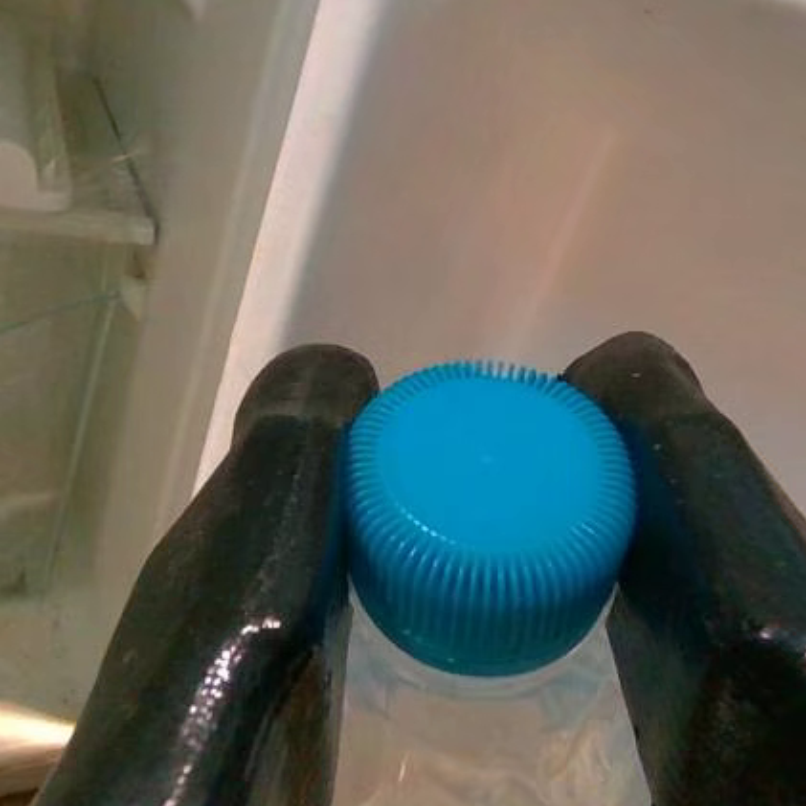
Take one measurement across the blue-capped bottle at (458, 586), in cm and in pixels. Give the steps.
Actual size ≈ 2.4 cm
Opposite edges: (353, 586), (613, 586)
Apparent size = 613 - 353 = 260 px
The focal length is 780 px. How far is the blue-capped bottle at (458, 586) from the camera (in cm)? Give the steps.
Depth = focal length * actual size / apparent size = 780 * 2.4 / 260 = 7.2 cm
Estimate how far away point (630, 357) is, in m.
0.089
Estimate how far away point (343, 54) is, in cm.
17.3
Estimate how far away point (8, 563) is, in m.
0.378
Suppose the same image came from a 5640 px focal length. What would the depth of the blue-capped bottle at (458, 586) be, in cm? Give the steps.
Depth = focal length * actual size / apparent size = 5640 * 2.4 / 260 = 52.1 cm
